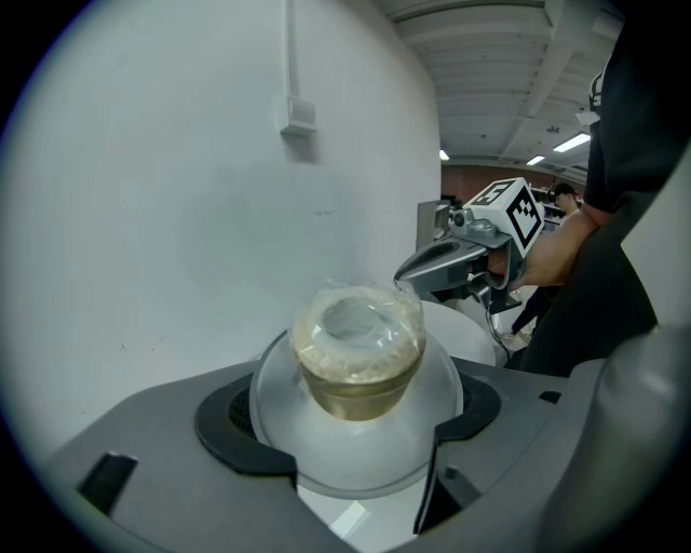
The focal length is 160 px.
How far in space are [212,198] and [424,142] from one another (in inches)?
61.09

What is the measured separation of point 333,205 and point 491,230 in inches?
17.68

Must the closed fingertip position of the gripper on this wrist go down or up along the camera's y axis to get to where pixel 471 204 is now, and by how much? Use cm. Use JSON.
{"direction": "up", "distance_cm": 15.2}

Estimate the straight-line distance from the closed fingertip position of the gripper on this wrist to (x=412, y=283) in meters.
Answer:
0.101

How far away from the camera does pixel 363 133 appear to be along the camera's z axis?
0.515 meters

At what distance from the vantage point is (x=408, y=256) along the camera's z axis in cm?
119.5

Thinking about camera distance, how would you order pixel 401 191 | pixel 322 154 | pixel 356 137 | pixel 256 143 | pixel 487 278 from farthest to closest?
pixel 401 191
pixel 356 137
pixel 322 154
pixel 256 143
pixel 487 278

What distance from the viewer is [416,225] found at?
1194mm

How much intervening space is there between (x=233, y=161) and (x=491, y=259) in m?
0.472

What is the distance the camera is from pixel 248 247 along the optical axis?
33.7 centimetres

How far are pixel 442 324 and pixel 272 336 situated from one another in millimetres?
514

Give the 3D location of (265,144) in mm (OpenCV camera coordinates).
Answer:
(-192, -304, 290)

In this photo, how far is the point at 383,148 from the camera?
644mm

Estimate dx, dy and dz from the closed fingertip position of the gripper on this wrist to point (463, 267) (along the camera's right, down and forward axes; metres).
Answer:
(0.115, -0.063, 0.044)

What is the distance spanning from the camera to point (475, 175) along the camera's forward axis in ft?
12.443

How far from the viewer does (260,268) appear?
1.216ft

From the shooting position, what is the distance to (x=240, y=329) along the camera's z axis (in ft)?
1.163

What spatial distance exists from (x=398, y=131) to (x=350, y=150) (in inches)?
20.23

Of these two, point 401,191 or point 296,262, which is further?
point 401,191

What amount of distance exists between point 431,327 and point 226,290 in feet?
1.828

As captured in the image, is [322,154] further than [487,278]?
Yes

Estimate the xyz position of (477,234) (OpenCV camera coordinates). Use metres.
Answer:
(0.157, -0.050, 0.165)

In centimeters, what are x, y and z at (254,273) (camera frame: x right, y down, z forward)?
(-22.7, -0.5, 36.1)

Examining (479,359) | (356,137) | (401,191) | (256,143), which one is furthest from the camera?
(401,191)

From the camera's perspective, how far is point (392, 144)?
69.1cm

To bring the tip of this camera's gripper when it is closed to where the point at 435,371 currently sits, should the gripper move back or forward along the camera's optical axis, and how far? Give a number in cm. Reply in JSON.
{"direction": "back", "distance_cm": 3.5}

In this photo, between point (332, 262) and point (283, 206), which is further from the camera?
point (332, 262)
